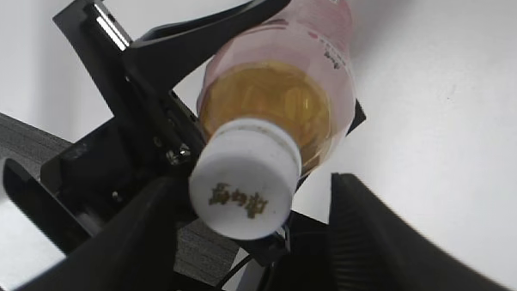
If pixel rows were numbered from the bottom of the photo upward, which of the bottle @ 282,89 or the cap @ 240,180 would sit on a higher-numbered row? the bottle
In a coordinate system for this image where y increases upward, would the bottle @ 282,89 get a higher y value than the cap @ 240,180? yes
